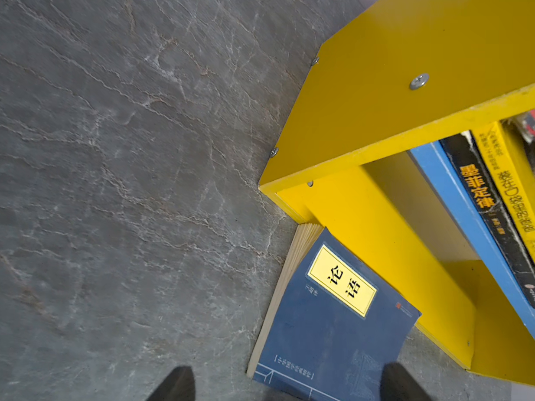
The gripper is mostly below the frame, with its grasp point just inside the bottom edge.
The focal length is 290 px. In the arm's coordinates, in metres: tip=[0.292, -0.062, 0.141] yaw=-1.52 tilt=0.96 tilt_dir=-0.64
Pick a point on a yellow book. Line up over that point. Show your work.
Yellow book: at (533, 180)
Where the gripper would land: (146, 335)
Error right in the picture ≈ 0.161 m
Error up in the picture ≈ 0.089 m
Picture right, in the arm's axes = (cos(yaw), sin(yaw)) = (cos(-1.52), sin(-1.52)) = (0.051, -0.999)
Picture up, in the arm's axes = (-sin(yaw), cos(yaw)) = (0.999, 0.051)
Move = error right * picture right + error up * picture up = 0.161 * (0.051, -0.999) + 0.089 * (0.999, 0.051) = (0.097, -0.156) m
Target = tip + move = (0.292, -0.062) + (0.097, -0.156) = (0.389, -0.218) m
Distance to move = sqrt(0.097^2 + (-0.156)^2) = 0.184 m
Lined up to begin with (within 0.02 m)? 0.184 >= 0.02, so no
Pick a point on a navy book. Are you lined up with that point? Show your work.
Navy book: at (339, 322)
Where the gripper would land: (146, 335)
Error right in the picture ≈ 0.170 m
Error up in the picture ≈ -0.004 m
Picture right, in the arm's axes = (cos(yaw), sin(yaw)) = (cos(-1.52), sin(-1.52)) = (0.051, -0.999)
Picture up, in the arm's axes = (-sin(yaw), cos(yaw)) = (0.999, 0.051)
Move = error right * picture right + error up * picture up = 0.170 * (0.051, -0.999) + (-0.004) * (0.999, 0.051) = (0.005, -0.170) m
Target = tip + move = (0.292, -0.062) + (0.005, -0.170) = (0.297, -0.232) m
Distance to move = sqrt(0.005^2 + (-0.170)^2) = 0.170 m
Lined up (within 0.02 m)? 0.170 >= 0.02, so no
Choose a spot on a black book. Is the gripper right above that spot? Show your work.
Black book: at (460, 145)
Where the gripper would land: (146, 335)
Error right in the picture ≈ 0.098 m
Error up in the picture ≈ 0.097 m
Picture right, in the arm's axes = (cos(yaw), sin(yaw)) = (cos(-1.52), sin(-1.52)) = (0.051, -0.999)
Picture up, in the arm's axes = (-sin(yaw), cos(yaw)) = (0.999, 0.051)
Move = error right * picture right + error up * picture up = 0.098 * (0.051, -0.999) + 0.097 * (0.999, 0.051) = (0.102, -0.093) m
Target = tip + move = (0.292, -0.062) + (0.102, -0.093) = (0.394, -0.155) m
Distance to move = sqrt(0.102^2 + (-0.093)^2) = 0.138 m
Lined up (within 0.02 m)? 0.138 >= 0.02, so no
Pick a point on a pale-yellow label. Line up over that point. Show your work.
Pale-yellow label: at (330, 272)
Where the gripper would land: (146, 335)
Error right in the picture ≈ 0.153 m
Error up in the picture ≈ 0.040 m
Picture right, in the arm's axes = (cos(yaw), sin(yaw)) = (cos(-1.52), sin(-1.52)) = (0.051, -0.999)
Picture up, in the arm's axes = (-sin(yaw), cos(yaw)) = (0.999, 0.051)
Move = error right * picture right + error up * picture up = 0.153 * (0.051, -0.999) + 0.040 * (0.999, 0.051) = (0.048, -0.151) m
Target = tip + move = (0.292, -0.062) + (0.048, -0.151) = (0.340, -0.213) m
Distance to move = sqrt(0.048^2 + (-0.151)^2) = 0.158 m
Lined up to begin with (within 0.02 m)? 0.158 >= 0.02, so no
